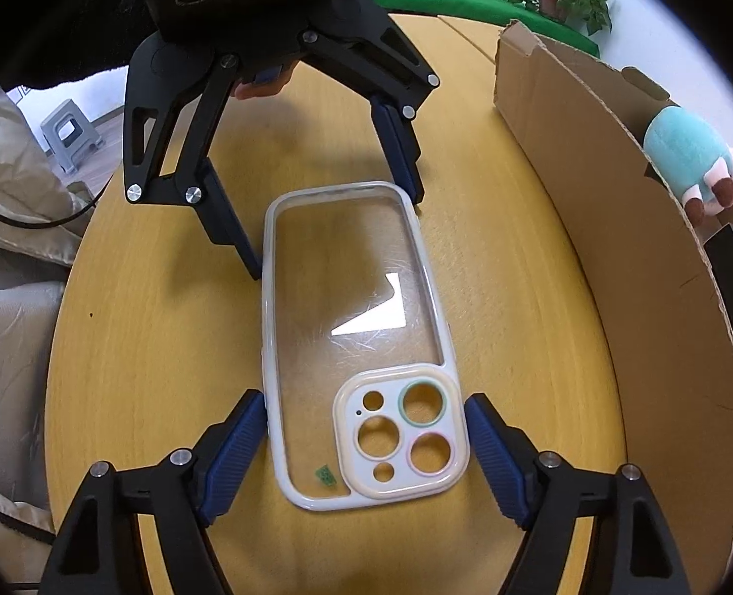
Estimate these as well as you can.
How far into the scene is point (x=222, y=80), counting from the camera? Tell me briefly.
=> Looks like 9.4cm.
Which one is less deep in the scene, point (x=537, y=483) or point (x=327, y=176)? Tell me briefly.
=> Closer: point (x=537, y=483)
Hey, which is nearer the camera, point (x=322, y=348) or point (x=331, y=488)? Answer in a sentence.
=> Point (x=331, y=488) is closer to the camera.
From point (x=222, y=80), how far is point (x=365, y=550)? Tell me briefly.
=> Around 20.1cm, point to point.
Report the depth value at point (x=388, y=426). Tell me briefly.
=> Approximately 11.6cm.
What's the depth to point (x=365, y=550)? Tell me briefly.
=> 9.5cm from the camera.
